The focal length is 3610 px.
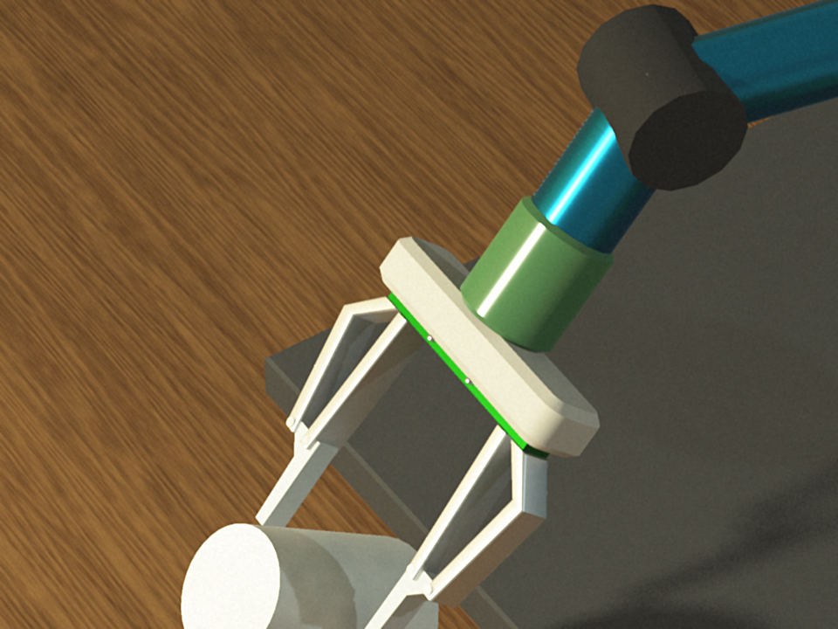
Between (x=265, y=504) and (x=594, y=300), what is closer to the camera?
(x=265, y=504)

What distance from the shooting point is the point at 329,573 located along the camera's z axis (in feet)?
5.36

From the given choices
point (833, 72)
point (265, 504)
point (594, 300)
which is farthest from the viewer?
point (594, 300)

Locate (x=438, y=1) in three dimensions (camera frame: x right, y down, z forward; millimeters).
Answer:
(19, -309, 3564)

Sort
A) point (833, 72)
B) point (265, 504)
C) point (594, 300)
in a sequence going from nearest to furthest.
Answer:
point (833, 72) < point (265, 504) < point (594, 300)

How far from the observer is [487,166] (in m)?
3.39

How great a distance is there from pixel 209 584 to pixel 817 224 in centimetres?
53.1

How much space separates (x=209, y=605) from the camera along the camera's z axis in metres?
1.64

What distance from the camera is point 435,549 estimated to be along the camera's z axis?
1.60 metres

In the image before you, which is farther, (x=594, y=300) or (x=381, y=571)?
(x=594, y=300)

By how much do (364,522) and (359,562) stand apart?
1.43m

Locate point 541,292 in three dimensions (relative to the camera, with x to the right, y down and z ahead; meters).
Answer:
(0.054, -0.010, 1.591)

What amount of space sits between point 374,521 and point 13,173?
0.56 meters

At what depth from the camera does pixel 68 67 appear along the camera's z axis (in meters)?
3.49

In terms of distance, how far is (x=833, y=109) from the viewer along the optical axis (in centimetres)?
209.9

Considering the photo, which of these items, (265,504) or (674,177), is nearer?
(674,177)

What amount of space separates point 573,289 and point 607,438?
12.90 inches

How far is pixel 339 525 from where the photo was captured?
120.89 inches

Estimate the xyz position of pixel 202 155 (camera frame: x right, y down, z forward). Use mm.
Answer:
(-204, -150, 3402)

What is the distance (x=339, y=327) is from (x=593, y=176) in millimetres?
165

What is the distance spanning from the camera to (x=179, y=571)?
3033mm

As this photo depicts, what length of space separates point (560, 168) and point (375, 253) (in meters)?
1.72

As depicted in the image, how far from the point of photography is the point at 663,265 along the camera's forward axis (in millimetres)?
2006
